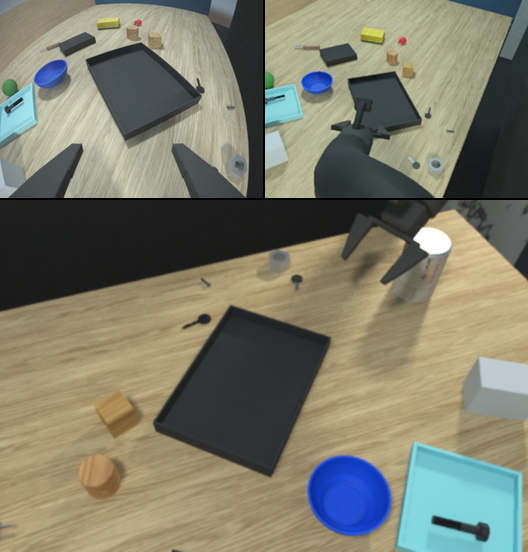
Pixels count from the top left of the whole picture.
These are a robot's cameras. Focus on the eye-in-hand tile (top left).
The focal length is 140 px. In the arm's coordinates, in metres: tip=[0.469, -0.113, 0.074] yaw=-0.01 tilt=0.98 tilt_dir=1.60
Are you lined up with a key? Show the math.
Key: at (199, 87)
Where the gripper would land if it went straight down: (131, 172)
Offset right in the image: about 0.171 m
Offset up in the image: about 0.183 m
Image right, in the arm's axes = (cos(yaw), sin(yaw)) = (cos(-0.01), sin(-0.01)) = (1.000, -0.010)
Image up, in the arm's axes = (-sin(yaw), cos(yaw)) = (0.010, 1.000)
Move = offset right * image right + offset up * image up = 0.171 * (1.000, -0.010) + 0.183 * (0.010, 1.000) = (0.173, 0.181) m
New position = tip + move = (0.469, -0.113) + (0.173, 0.181) = (0.642, 0.068) m
Distance to move = sqrt(0.173^2 + 0.181^2) = 0.250 m
Lined up (within 0.02 m)? 0.250 >= 0.02, so no
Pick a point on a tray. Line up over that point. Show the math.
Tray: at (140, 88)
Where the gripper would land if it went straight down: (131, 172)
Offset right in the image: about 0.023 m
Offset up in the image: about 0.180 m
Image right, in the arm's axes = (cos(yaw), sin(yaw)) = (cos(-0.01), sin(-0.01)) = (1.000, -0.010)
Image up, in the arm's axes = (-sin(yaw), cos(yaw)) = (0.010, 1.000)
Move = offset right * image right + offset up * image up = 0.023 * (1.000, -0.010) + 0.180 * (0.010, 1.000) = (0.025, 0.180) m
New position = tip + move = (0.469, -0.113) + (0.025, 0.180) = (0.494, 0.067) m
Distance to move = sqrt(0.025^2 + 0.180^2) = 0.182 m
Lined up before moving (within 0.02 m)? 0.182 >= 0.02, so no
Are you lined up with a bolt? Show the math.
Bolt: at (231, 107)
Where the gripper would land if it went straight down: (131, 172)
Offset right in the image: about 0.239 m
Offset up in the image: about 0.122 m
Image right, in the arm's axes = (cos(yaw), sin(yaw)) = (cos(-0.01), sin(-0.01)) = (1.000, -0.010)
Image up, in the arm's axes = (-sin(yaw), cos(yaw)) = (0.010, 1.000)
Move = offset right * image right + offset up * image up = 0.239 * (1.000, -0.010) + 0.122 * (0.010, 1.000) = (0.240, 0.120) m
New position = tip + move = (0.469, -0.113) + (0.240, 0.120) = (0.709, 0.007) m
Distance to move = sqrt(0.240^2 + 0.120^2) = 0.268 m
Lined up (within 0.02 m)? 0.268 >= 0.02, so no
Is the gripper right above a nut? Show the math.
Nut: at (240, 166)
Where the gripper would land if it went straight down: (131, 172)
Offset right in the image: about 0.207 m
Offset up in the image: about -0.016 m (measured in the arm's xy plane; from this camera angle, the point appears above the landing spot)
Image right, in the arm's axes = (cos(yaw), sin(yaw)) = (cos(-0.01), sin(-0.01)) = (1.000, -0.010)
Image up, in the arm's axes = (-sin(yaw), cos(yaw)) = (0.010, 1.000)
Move = offset right * image right + offset up * image up = 0.207 * (1.000, -0.010) + (-0.016) * (0.010, 1.000) = (0.207, -0.018) m
New position = tip + move = (0.469, -0.113) + (0.207, -0.018) = (0.676, -0.131) m
Distance to move = sqrt(0.207^2 + (-0.018)^2) = 0.208 m
Lined up (within 0.02 m)? 0.208 >= 0.02, so no
